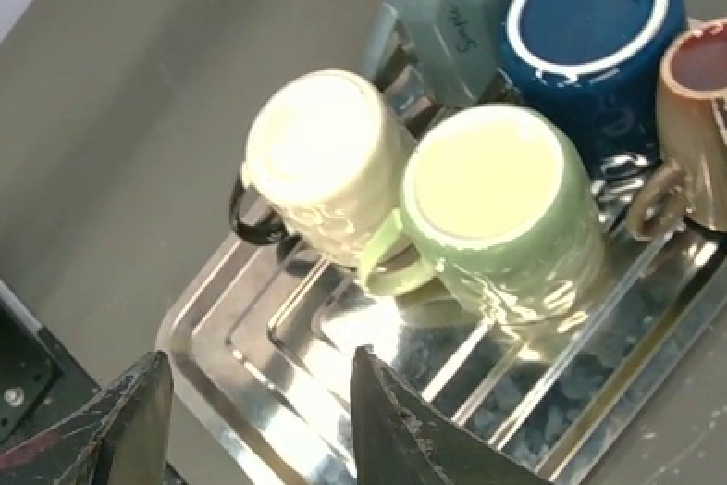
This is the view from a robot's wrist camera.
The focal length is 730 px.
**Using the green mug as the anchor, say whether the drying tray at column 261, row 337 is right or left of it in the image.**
left

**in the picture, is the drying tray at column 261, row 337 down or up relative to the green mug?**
down

